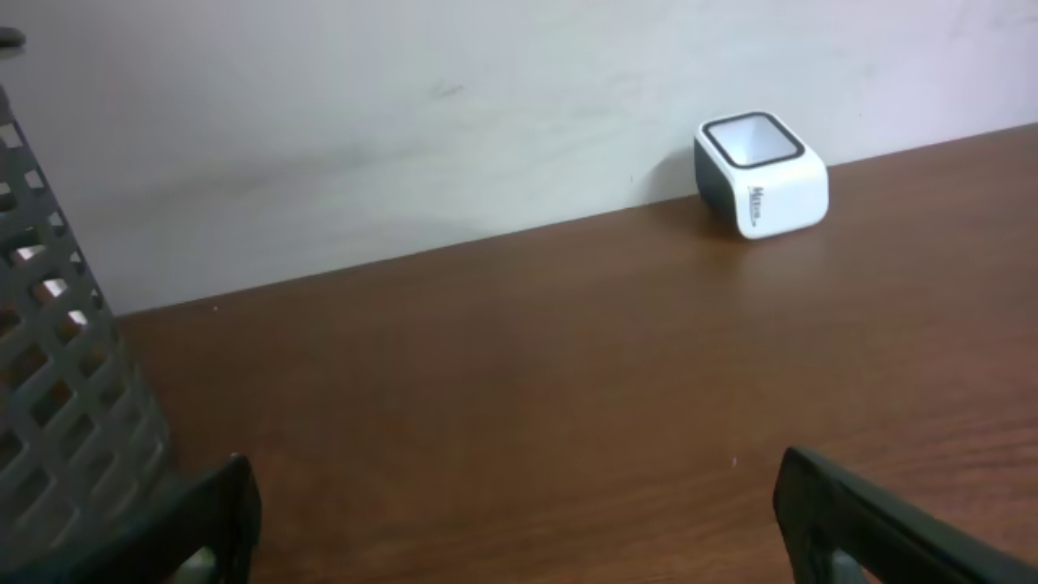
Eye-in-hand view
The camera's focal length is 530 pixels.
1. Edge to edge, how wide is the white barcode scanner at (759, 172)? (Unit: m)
0.118m.
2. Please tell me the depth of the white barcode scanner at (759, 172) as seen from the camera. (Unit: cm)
48.3cm.
